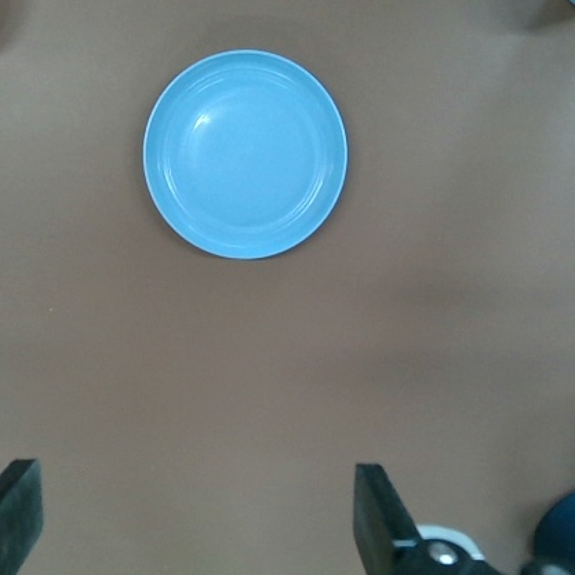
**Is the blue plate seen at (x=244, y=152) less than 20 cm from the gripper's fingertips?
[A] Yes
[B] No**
B

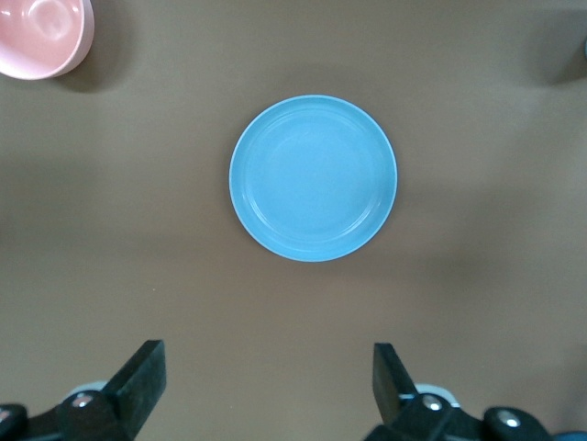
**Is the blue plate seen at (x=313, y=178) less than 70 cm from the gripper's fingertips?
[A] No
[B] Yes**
B

